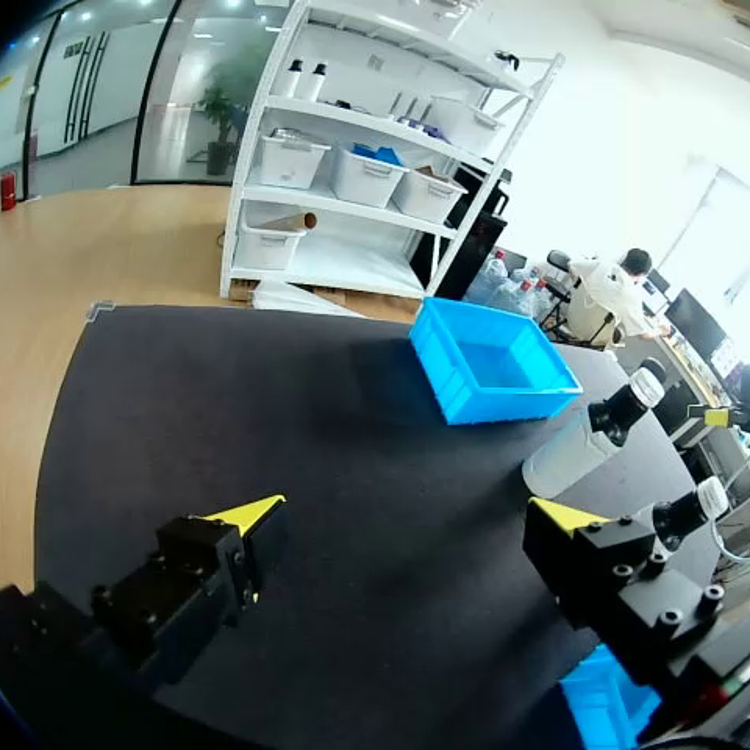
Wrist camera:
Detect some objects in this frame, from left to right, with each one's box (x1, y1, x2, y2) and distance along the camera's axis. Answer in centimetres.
white metal shelf: [231, 233, 425, 298], 161.9 cm
white storage bin: [234, 217, 306, 270], 129.6 cm
white metal shelf: [241, 170, 456, 239], 119.6 cm
cardboard tube: [255, 212, 317, 231], 130.0 cm
white storage bin: [261, 134, 331, 189], 106.8 cm
white metal shelf: [266, 95, 492, 172], 106.6 cm
white storage bin: [333, 148, 408, 208], 119.0 cm
white storage bin: [394, 170, 467, 223], 132.7 cm
blue plastic bin: [409, 298, 581, 425], 51.4 cm
white storage bin: [427, 97, 503, 156], 112.9 cm
clear plastic bottle: [462, 250, 508, 305], 195.1 cm
clear plastic bottle: [488, 280, 533, 316], 179.5 cm
white bottle: [522, 369, 664, 498], 30.3 cm

